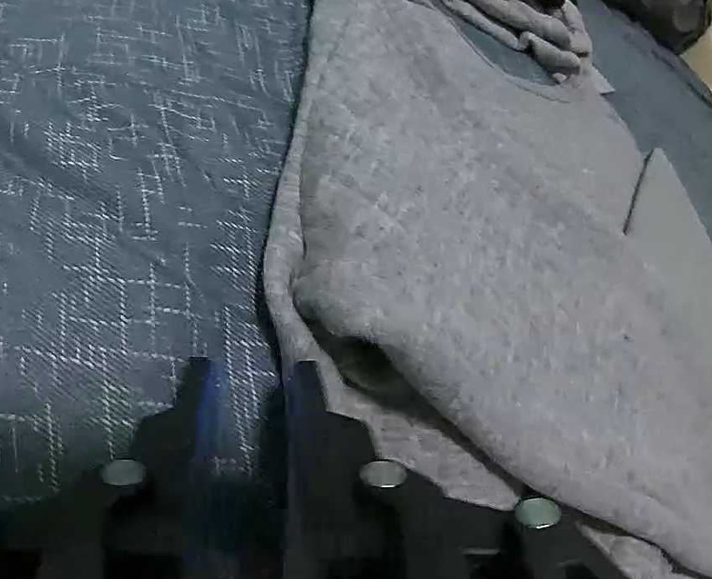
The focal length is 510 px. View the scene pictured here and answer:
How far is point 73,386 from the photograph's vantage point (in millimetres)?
111

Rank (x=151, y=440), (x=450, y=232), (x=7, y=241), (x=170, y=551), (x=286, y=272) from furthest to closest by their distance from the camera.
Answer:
(x=450, y=232) > (x=286, y=272) > (x=7, y=241) > (x=151, y=440) > (x=170, y=551)

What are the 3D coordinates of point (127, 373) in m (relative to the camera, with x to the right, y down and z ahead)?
(-0.057, 0.022, 0.121)

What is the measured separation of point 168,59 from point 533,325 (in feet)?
0.58

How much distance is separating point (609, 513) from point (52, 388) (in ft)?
0.65

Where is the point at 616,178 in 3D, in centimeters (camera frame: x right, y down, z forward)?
(20.6, -7.8, 35.9)

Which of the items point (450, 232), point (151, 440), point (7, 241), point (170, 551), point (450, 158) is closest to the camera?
point (170, 551)

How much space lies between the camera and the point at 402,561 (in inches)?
2.64

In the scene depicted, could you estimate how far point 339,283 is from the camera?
0.14 metres

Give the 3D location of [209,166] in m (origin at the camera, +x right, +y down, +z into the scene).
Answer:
(-0.049, -0.041, 0.166)

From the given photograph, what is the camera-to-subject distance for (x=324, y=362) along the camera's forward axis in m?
0.14

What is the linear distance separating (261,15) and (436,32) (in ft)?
0.39

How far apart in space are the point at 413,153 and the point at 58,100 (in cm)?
13.3

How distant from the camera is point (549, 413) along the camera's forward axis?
0.17 metres

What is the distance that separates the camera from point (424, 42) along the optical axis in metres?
0.27

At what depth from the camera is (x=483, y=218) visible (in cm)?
20.5

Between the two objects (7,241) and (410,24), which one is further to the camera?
(410,24)

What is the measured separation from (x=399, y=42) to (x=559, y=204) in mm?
117

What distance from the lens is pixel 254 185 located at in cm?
17.3

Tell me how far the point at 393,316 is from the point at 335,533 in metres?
0.08

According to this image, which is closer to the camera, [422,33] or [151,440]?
[151,440]

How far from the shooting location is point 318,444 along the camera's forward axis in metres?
0.10
